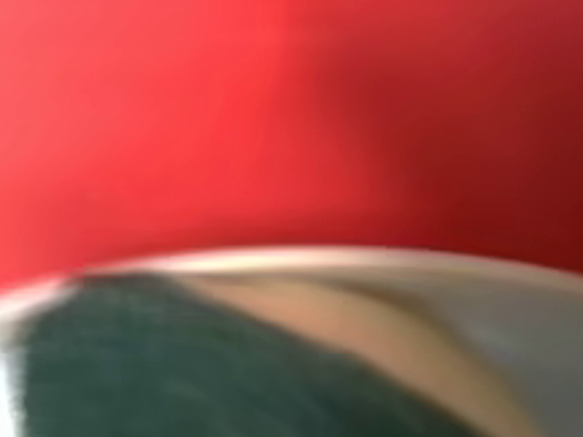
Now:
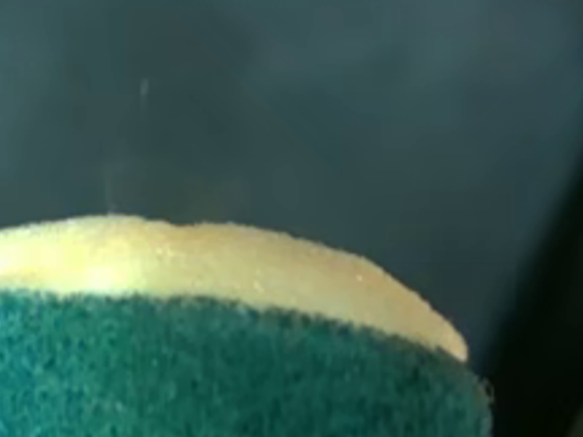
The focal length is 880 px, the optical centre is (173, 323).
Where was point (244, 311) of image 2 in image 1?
moved
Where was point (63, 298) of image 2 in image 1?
moved
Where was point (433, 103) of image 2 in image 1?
out of view
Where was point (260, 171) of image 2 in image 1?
out of view
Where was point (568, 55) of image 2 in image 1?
out of view
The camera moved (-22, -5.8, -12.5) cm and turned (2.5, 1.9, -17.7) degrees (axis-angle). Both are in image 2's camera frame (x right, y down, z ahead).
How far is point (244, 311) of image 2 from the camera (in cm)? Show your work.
In image 1: it moved, so can't triangulate
Depth ≈ 7.1 cm
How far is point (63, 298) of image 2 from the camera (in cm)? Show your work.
In image 1: it moved, so can't triangulate
Depth ≈ 7.2 cm
